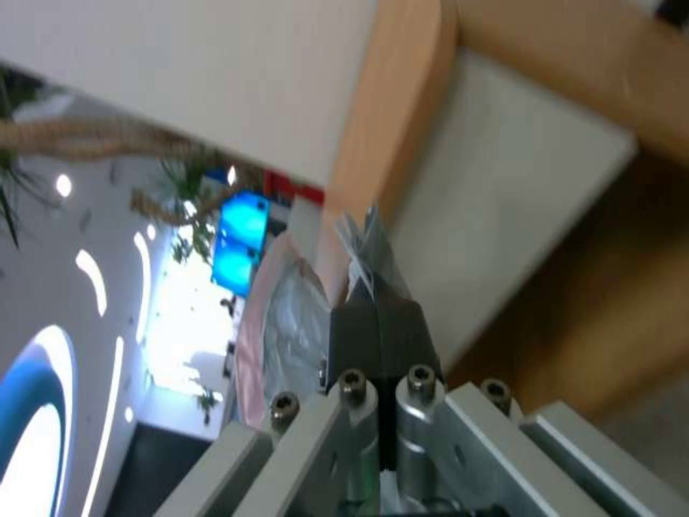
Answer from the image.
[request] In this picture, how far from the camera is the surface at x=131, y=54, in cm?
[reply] 59.8cm from the camera.
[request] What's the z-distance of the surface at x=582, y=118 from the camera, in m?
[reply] 0.253m or so.
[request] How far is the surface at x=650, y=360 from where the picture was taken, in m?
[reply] I'd estimate 0.411m.
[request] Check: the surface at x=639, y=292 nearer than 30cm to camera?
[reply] No.
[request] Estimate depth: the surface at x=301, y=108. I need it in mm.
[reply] The surface at x=301, y=108 sits about 636mm away.
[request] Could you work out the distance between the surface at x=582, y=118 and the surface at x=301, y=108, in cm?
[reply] 47.9cm or so.
